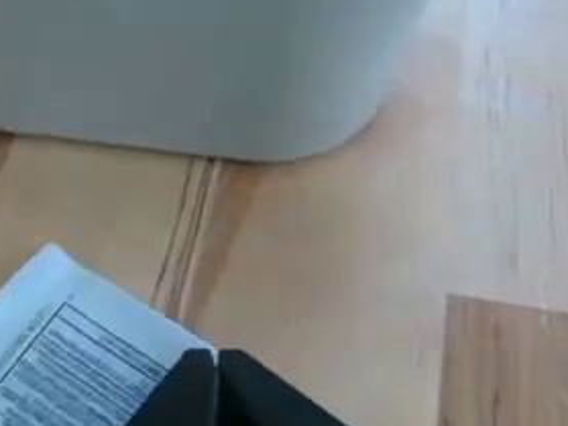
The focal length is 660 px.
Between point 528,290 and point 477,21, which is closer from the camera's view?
point 528,290

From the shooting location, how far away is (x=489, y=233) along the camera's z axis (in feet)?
0.399

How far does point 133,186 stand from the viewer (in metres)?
0.121

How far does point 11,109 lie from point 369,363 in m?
0.078

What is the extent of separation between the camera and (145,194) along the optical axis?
120mm

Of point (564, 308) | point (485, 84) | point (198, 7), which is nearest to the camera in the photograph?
point (198, 7)

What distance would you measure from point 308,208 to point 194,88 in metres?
0.030

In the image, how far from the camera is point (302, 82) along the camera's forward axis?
10.7 cm

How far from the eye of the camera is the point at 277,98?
110mm

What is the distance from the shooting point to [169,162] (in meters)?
0.124

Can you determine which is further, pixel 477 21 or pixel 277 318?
pixel 477 21

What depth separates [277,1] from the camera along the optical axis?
0.091 m

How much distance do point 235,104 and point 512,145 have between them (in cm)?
5.3

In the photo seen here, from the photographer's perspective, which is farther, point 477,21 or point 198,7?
point 477,21

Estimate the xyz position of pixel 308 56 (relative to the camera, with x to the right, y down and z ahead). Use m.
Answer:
(0.003, -0.023, 0.102)

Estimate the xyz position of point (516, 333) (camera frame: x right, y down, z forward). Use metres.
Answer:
(0.036, 0.020, 0.113)

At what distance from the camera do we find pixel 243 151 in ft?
0.402

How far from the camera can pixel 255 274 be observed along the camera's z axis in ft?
0.373

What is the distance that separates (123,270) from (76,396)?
0.024 metres

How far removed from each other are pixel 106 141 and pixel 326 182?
4.2 cm

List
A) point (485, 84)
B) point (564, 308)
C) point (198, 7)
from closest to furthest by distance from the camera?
point (198, 7)
point (564, 308)
point (485, 84)

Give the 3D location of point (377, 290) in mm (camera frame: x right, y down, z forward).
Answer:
(15, 13, 114)

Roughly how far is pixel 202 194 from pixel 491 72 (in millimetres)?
61
